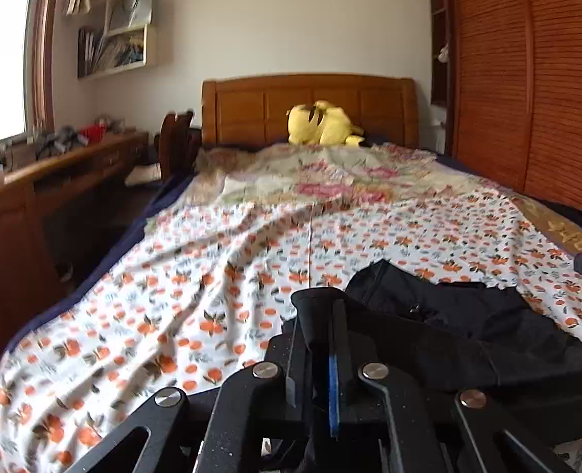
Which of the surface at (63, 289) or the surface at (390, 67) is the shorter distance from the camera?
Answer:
The surface at (63, 289).
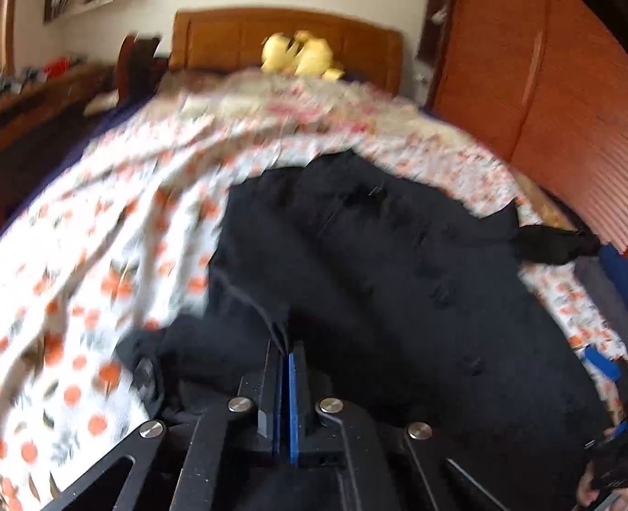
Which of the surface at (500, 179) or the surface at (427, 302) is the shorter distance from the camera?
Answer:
The surface at (427, 302).
